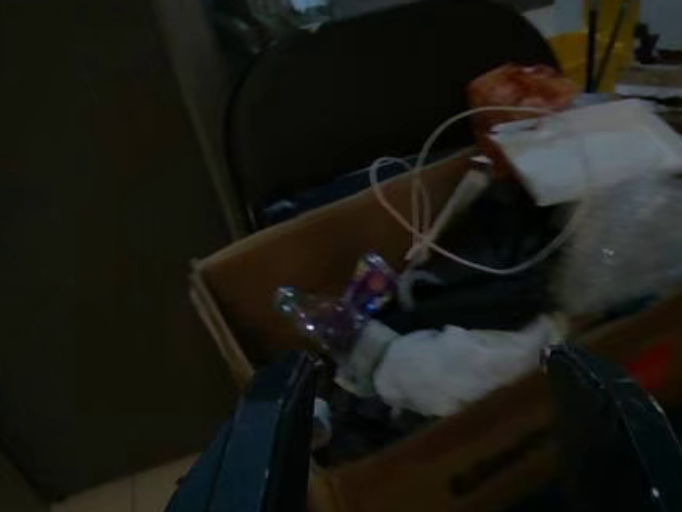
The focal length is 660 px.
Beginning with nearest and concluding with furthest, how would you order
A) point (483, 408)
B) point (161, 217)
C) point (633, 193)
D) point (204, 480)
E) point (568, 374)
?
point (204, 480) < point (568, 374) < point (483, 408) < point (633, 193) < point (161, 217)

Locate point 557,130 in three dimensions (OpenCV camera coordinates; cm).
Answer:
(20.3, -11.7, 61.0)

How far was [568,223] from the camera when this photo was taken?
559 mm

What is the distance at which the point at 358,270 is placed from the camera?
2.087 feet

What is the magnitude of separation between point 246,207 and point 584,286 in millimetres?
369

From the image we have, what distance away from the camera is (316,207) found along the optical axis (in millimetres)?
714

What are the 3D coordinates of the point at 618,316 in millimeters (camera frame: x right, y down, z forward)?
(229, 50, 528)

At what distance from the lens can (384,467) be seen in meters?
0.418

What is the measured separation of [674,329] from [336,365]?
0.944 ft

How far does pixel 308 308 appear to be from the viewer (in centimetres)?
61.6

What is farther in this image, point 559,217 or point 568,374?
point 559,217

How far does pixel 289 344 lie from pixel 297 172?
0.192 metres

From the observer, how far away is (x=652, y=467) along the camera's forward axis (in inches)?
2.85

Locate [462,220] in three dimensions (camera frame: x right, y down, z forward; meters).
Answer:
(0.126, -0.036, 0.675)

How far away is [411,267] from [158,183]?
40.1 cm

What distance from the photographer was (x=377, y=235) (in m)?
0.684

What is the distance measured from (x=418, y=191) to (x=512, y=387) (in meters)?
0.293

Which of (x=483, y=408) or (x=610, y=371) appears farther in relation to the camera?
(x=483, y=408)

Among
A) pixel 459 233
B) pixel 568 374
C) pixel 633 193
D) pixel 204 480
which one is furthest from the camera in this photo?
pixel 459 233

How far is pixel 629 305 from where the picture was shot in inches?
20.68

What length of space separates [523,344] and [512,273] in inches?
4.67

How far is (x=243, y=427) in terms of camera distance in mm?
83

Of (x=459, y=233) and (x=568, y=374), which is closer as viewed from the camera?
(x=568, y=374)
